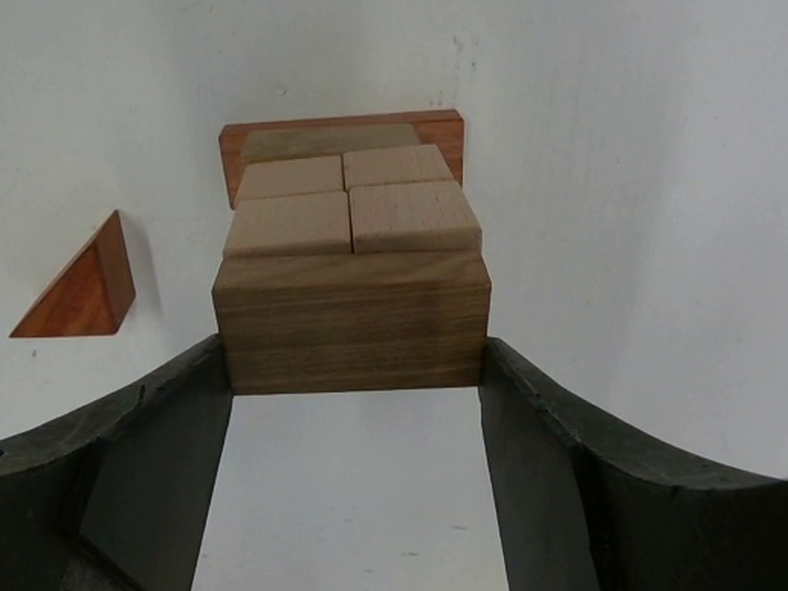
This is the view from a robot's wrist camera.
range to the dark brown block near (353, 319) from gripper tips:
1.9 cm.
